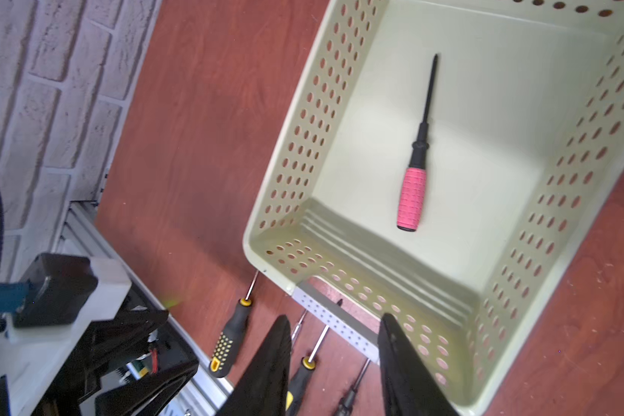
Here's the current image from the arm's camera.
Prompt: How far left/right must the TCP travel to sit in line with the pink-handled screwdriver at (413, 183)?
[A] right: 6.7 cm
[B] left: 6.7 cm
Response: [A] right: 6.7 cm

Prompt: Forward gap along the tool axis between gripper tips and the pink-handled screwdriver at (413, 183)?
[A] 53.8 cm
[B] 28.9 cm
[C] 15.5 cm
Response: [C] 15.5 cm

